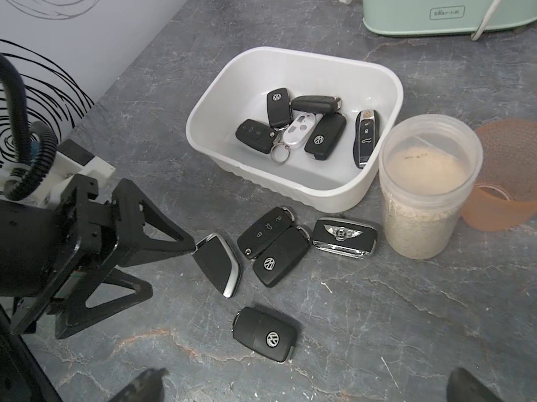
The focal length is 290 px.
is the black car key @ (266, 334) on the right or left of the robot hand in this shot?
left
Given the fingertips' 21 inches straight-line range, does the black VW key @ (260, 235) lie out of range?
no
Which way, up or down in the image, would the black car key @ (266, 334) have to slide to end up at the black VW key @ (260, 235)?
up
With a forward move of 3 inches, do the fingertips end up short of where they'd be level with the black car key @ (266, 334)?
yes
